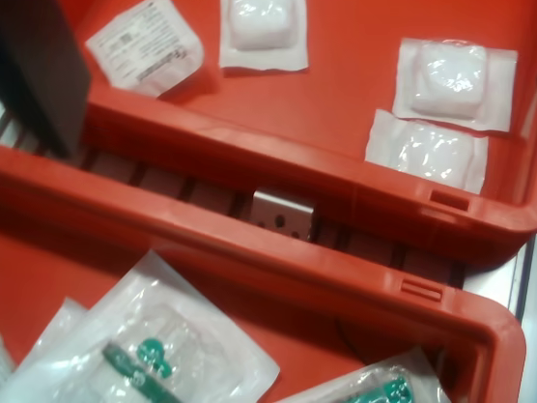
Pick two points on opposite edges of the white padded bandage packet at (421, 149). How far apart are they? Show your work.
Real size ~ 8.3 cm
Edges: (370, 136), (485, 167)
Size in the image = sqrt((485 - 370)**2 + (167 - 136)**2) = 119 px
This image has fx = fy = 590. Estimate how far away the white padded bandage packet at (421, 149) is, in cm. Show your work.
Depth = focal length * real size / size in the image = 590 * 8.3 / 119 = 41.2 cm
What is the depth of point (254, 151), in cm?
35.3
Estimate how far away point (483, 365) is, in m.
0.306
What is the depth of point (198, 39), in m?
0.439
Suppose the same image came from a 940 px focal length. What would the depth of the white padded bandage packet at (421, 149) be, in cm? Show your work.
Depth = focal length * real size / size in the image = 940 * 8.3 / 119 = 65.6 cm
